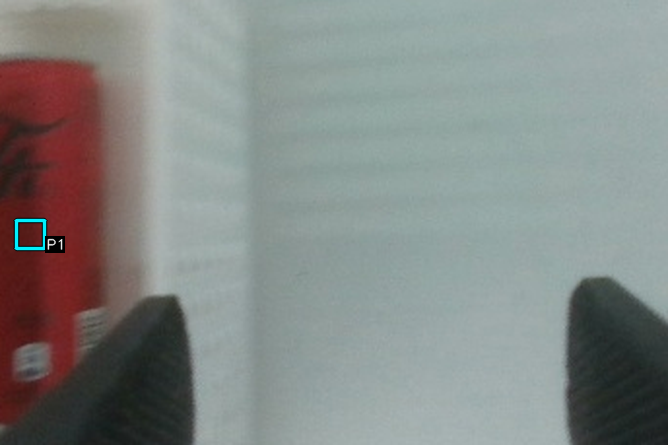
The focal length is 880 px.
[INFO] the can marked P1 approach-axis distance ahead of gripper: 205mm
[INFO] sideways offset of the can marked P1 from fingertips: 130mm left
